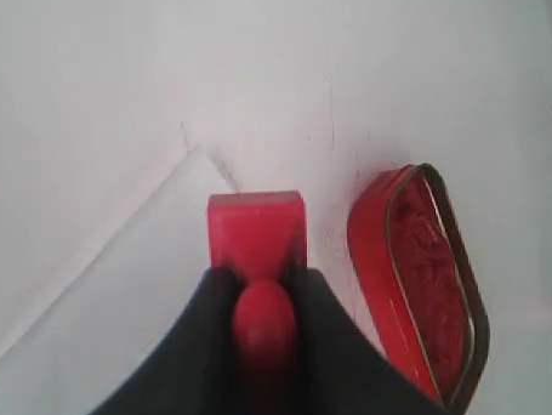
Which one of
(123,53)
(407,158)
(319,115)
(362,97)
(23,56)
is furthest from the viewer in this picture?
(407,158)

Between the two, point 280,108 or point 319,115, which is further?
point 319,115

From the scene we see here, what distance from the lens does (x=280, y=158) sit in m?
0.275

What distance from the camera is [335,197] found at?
307 millimetres

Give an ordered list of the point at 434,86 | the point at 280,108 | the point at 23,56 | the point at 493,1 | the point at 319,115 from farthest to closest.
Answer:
the point at 493,1
the point at 434,86
the point at 319,115
the point at 280,108
the point at 23,56

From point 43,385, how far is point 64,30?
0.111 metres

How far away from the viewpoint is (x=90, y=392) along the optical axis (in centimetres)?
18.7

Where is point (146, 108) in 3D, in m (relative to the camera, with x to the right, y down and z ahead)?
(-0.048, -0.036, 0.216)

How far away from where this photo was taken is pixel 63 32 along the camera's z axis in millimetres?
192

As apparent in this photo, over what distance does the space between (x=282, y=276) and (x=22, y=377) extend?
0.321 feet

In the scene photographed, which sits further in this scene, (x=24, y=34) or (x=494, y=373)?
(x=494, y=373)

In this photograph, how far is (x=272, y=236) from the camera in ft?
0.377

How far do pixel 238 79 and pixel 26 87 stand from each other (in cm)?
10.0

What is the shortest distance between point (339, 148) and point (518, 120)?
1.047ft

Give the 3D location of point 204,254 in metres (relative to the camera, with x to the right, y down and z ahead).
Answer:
(-0.027, 0.018, 0.229)

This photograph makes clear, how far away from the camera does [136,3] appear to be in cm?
21.8

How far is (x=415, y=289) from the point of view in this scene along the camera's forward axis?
0.346 meters

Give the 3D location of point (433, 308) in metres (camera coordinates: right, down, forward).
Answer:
(0.092, 0.058, 0.360)

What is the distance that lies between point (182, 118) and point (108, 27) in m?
0.044

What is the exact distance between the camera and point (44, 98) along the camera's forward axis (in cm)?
18.5

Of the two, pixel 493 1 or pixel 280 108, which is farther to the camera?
pixel 493 1

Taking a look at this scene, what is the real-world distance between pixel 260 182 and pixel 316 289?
0.159 metres

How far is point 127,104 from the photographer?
0.688 ft
